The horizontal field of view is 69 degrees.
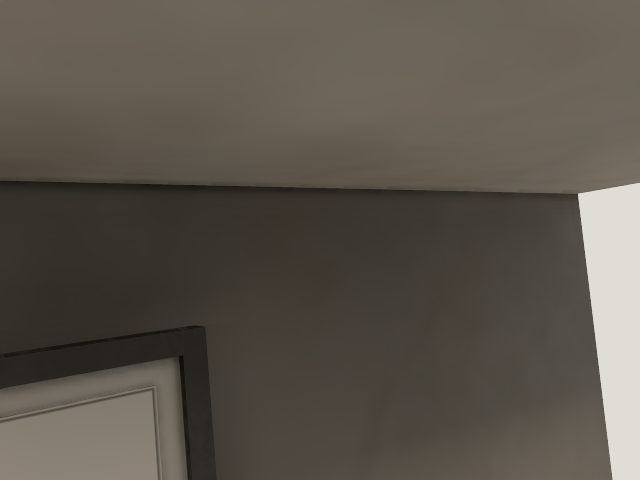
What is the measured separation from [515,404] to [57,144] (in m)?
1.73

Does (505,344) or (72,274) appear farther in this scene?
(505,344)

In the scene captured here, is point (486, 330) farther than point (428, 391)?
Yes

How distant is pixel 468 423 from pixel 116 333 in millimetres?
1206

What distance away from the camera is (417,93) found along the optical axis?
0.65 meters

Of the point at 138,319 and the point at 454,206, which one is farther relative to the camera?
the point at 454,206

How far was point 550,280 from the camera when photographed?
1.97m

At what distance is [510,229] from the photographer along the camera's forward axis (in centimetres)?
184.9

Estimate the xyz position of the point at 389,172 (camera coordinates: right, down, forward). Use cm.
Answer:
(18.2, -17.7, 121.9)

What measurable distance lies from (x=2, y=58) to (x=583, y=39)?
61.2 cm

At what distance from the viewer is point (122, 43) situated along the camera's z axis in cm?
44.4

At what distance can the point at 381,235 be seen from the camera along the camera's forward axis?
1473 millimetres

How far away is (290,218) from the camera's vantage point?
1.29 meters

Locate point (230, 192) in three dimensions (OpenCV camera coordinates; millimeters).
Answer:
(-232, -123, 1204)

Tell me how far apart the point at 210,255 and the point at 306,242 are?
0.935 ft

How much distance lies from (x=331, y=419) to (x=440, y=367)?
45.8cm

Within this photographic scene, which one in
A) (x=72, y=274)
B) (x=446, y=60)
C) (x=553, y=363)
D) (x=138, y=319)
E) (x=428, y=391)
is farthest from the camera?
(x=553, y=363)

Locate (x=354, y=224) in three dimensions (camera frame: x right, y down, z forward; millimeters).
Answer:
(105, -47, 1418)

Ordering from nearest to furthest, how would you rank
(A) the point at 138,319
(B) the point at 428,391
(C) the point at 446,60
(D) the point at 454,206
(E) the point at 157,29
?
(E) the point at 157,29, (C) the point at 446,60, (A) the point at 138,319, (B) the point at 428,391, (D) the point at 454,206

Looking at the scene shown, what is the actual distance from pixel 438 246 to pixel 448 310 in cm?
22.4

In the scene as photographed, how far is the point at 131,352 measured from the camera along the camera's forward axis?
869mm

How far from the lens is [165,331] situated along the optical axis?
92.6cm

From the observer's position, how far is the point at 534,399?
1.83m
